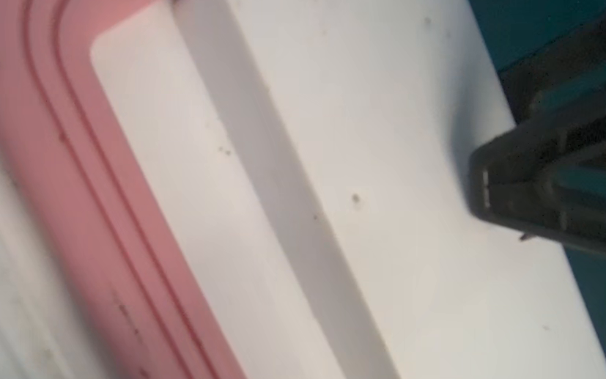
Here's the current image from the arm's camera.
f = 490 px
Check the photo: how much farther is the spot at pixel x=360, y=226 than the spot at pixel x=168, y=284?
2.1 cm
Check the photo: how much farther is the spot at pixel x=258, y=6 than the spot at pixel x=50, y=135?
2.1 cm
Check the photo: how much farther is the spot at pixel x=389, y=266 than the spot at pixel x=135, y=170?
2.5 cm
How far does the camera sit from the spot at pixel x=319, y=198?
9.2 cm
